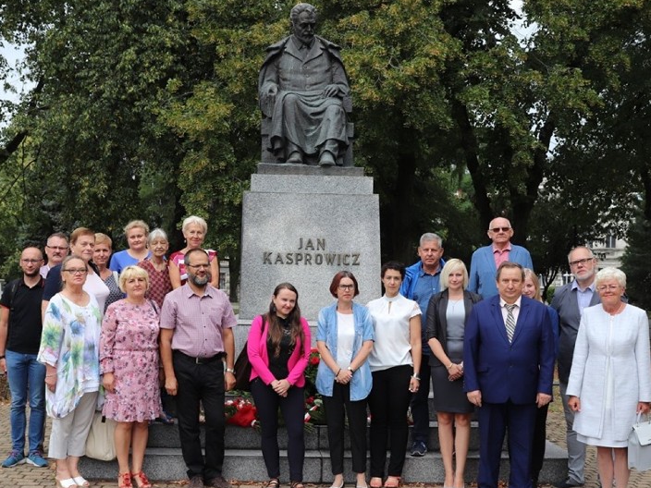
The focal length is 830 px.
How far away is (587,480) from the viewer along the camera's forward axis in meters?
7.69

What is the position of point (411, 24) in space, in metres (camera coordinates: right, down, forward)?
(1.83, -4.71, 17.83)

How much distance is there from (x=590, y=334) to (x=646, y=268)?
1580 inches

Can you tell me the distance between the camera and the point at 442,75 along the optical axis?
19762 millimetres

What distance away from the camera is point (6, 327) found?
779 cm

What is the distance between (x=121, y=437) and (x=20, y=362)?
155 cm

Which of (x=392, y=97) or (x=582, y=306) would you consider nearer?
(x=582, y=306)

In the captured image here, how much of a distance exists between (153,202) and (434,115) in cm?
1243

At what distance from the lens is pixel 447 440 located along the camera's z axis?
6.94m

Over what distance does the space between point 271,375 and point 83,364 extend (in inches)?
62.7

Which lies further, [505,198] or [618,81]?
[505,198]

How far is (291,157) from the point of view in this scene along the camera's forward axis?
30.4ft

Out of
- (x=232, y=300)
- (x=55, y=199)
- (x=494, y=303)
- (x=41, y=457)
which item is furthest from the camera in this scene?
(x=232, y=300)

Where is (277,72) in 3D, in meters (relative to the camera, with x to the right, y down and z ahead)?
(-0.56, -2.02, 9.72)

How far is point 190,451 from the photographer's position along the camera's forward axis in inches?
267

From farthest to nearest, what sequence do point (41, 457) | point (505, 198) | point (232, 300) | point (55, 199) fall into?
point (232, 300)
point (505, 198)
point (55, 199)
point (41, 457)

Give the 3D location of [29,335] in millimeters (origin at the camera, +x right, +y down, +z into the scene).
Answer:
(-2782, 855, 7676)

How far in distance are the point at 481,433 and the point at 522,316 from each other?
100cm

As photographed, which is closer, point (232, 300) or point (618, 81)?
point (618, 81)

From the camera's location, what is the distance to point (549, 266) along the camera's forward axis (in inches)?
1562

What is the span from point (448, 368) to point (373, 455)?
981 millimetres

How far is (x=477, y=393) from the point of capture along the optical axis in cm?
645

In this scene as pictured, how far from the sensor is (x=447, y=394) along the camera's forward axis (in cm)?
682
